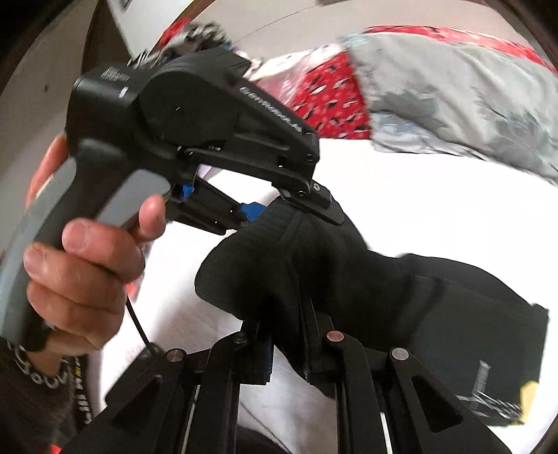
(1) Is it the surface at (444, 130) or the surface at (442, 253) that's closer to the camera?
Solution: The surface at (442, 253) is in front.
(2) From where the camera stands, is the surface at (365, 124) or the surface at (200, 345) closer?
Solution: The surface at (200, 345) is nearer.
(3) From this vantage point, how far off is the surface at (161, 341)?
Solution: Its depth is about 270 millimetres.
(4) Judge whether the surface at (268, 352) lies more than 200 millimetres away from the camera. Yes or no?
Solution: no
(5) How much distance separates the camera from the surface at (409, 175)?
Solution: The camera is 289 millimetres from the surface at (409, 175).
